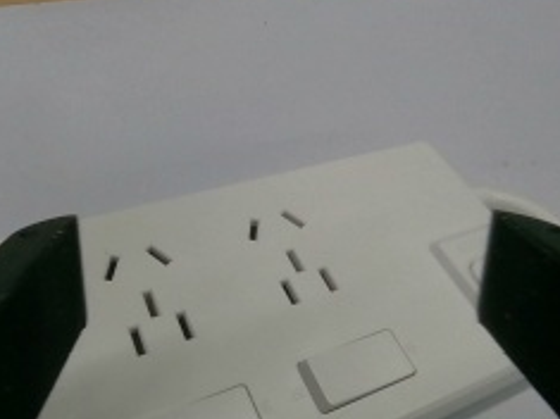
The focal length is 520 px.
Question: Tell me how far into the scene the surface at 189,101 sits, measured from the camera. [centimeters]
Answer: It's 22.8 centimeters away.

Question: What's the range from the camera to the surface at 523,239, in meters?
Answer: 0.088 meters from the camera.

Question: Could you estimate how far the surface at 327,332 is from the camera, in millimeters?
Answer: 141 millimeters, roughly.

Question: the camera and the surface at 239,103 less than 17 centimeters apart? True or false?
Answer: False.

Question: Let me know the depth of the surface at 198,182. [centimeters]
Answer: Depth: 19.9 centimeters.

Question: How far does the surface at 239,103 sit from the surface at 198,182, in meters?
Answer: Looks like 0.053 meters.

